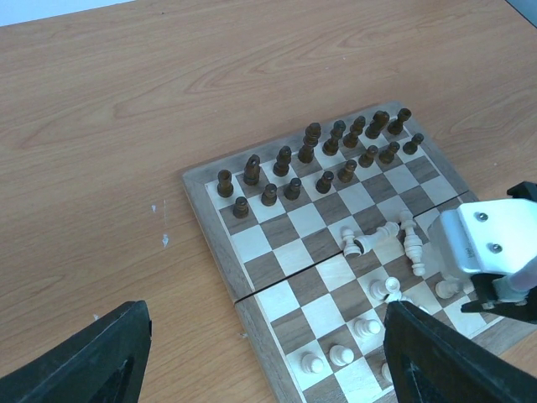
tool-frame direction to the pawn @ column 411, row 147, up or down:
down
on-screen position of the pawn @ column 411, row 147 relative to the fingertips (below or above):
above
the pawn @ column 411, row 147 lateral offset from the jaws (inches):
right: 6.4
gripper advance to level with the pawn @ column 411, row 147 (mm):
292
